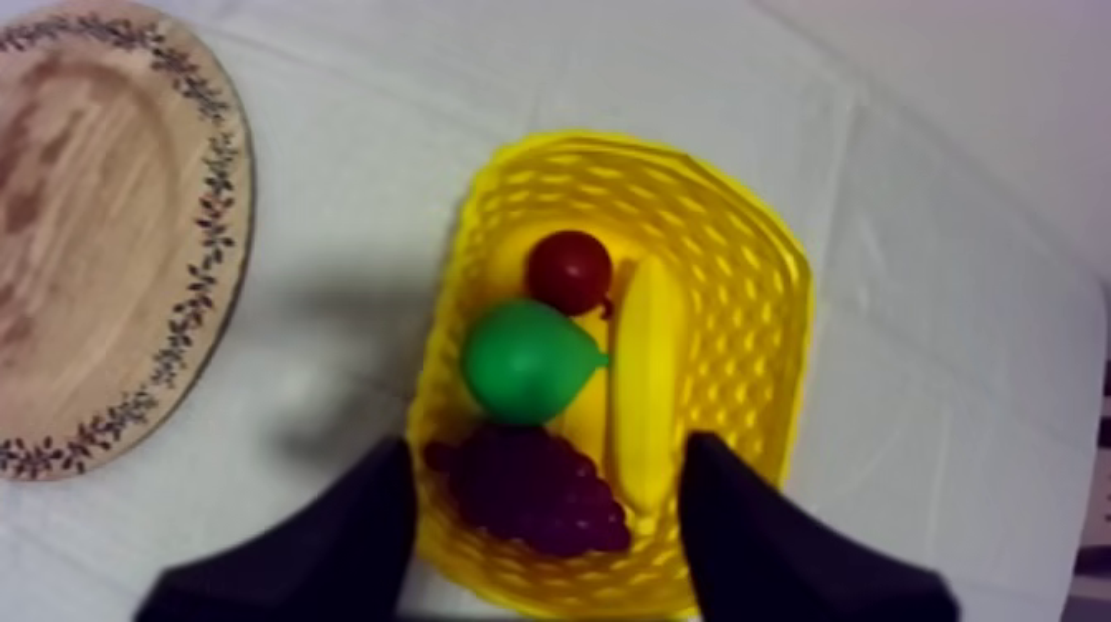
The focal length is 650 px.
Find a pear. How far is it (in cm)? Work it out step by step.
Pixel: (526, 363)
Edges: (478, 319), (568, 404)
Apparent size = √((568 - 478)² + (404 - 319)²) = 124 px
Physical size ≈ 6.2 cm
Distance = focal length · physical size / apparent size = 650 · 6.2 / 124 = 32.5 cm
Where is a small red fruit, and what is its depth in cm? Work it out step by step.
Pixel: (571, 270)
Edges: (527, 269), (611, 276)
Apparent size = √((611 - 527)² + (276 - 269)²) = 84 px
Physical size ≈ 4.4 cm
Distance = focal length · physical size / apparent size = 650 · 4.4 / 84 = 34.0 cm
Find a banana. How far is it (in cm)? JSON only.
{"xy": [645, 373], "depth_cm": 35.3}
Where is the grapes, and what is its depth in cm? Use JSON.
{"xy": [529, 490], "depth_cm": 30.3}
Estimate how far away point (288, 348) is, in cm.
32.6
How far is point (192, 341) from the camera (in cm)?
29.9
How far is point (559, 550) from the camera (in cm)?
30.3
